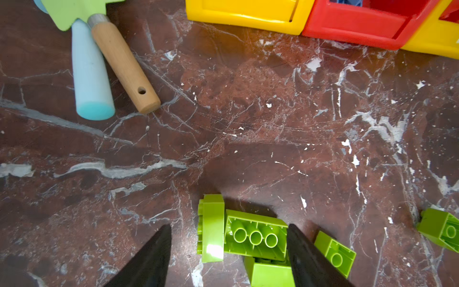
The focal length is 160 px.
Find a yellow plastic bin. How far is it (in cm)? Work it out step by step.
Position in the image: (281, 16)
Edges: (187, 17), (307, 17)
Apparent size = 307 − 187 = 120 px
Real size ≈ 11.9 cm
Distance from the camera = focal length × real size ÷ apparent size = 160 × 11.9 ÷ 120 = 15.9 cm
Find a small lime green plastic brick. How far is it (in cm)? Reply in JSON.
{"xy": [340, 255], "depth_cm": 16.8}
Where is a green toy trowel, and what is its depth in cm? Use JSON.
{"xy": [66, 11], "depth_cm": 14.8}
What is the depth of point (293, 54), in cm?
19.9
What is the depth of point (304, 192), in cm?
19.0
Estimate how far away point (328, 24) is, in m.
0.165
